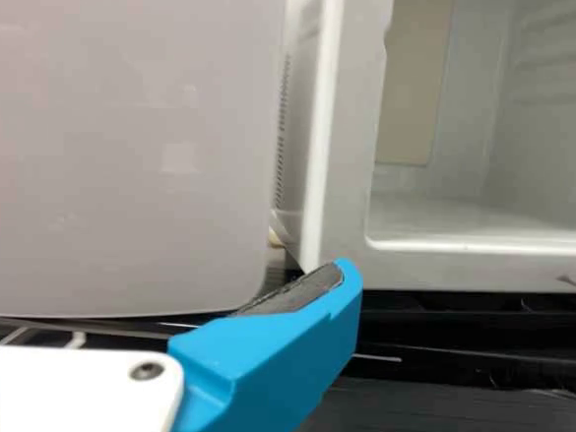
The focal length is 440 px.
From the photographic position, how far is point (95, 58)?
0.968 feet

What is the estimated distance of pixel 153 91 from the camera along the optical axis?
30.1 centimetres

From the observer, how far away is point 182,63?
29.7 centimetres

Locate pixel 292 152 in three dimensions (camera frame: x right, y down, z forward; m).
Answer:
(0.004, -0.052, 0.357)

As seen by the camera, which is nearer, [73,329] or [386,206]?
[73,329]

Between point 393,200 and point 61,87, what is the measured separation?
14.74 inches

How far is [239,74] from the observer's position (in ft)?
0.984

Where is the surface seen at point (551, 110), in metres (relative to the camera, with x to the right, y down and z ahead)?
(0.283, -0.113, 0.481)

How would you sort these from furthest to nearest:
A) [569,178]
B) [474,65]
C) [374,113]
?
[474,65]
[569,178]
[374,113]

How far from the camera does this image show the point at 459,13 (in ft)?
1.759

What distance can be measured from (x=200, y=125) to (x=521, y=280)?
0.255m

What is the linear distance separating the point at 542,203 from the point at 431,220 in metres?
0.141

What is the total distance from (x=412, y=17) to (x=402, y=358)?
1.331ft

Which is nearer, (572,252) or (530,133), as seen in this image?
(572,252)

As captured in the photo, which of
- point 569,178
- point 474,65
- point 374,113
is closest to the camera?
point 374,113

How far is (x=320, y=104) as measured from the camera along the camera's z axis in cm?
29.4

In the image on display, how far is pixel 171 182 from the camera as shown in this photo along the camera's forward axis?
31.6cm

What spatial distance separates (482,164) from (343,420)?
44.1 centimetres

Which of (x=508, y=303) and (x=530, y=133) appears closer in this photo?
(x=508, y=303)

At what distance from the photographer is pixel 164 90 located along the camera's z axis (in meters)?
0.301

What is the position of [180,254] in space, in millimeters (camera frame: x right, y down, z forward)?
(-80, 29, 329)

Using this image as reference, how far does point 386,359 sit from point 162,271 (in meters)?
0.179

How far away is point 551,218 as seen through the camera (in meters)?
0.461
